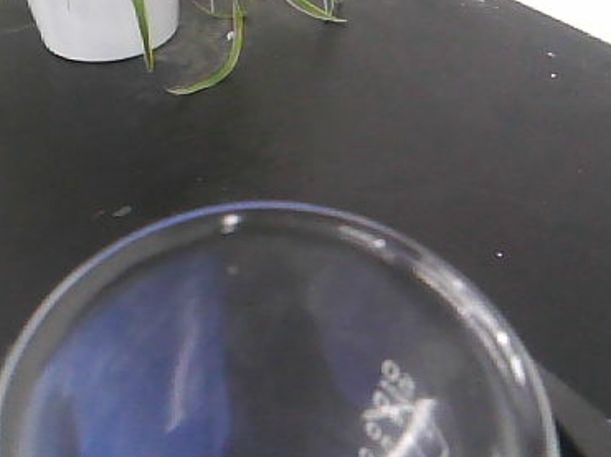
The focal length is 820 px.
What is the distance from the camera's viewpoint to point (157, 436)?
0.376 ft

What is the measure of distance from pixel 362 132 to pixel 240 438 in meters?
0.596

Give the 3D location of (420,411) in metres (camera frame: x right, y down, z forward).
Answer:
(0.015, 0.024, 0.109)

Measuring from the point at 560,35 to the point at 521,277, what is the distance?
36.5cm

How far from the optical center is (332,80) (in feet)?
2.522

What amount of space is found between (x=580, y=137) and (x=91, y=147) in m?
0.407

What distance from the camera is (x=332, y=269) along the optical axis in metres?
0.113

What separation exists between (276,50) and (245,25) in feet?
0.216

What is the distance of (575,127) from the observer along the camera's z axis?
70.1 cm

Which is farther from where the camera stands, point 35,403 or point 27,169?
point 27,169

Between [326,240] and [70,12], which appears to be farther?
[70,12]

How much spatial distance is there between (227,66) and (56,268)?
29.6 cm

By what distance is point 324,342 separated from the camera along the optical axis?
0.379 ft

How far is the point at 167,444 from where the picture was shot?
4.57 inches

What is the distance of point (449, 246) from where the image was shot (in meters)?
0.587

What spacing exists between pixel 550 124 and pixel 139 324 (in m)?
0.646

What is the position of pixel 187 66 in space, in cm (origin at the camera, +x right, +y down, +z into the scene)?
(-11.5, -15.8, 79.0)

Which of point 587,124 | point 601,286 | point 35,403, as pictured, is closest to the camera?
point 35,403

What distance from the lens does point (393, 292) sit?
4.32 inches

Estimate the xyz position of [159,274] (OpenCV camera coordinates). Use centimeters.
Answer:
(-2.0, 0.6, 11.0)

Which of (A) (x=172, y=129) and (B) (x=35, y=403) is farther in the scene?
(A) (x=172, y=129)

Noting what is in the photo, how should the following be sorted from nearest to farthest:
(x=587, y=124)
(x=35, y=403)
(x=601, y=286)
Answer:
(x=35, y=403), (x=601, y=286), (x=587, y=124)

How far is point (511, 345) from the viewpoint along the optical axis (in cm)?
9.9
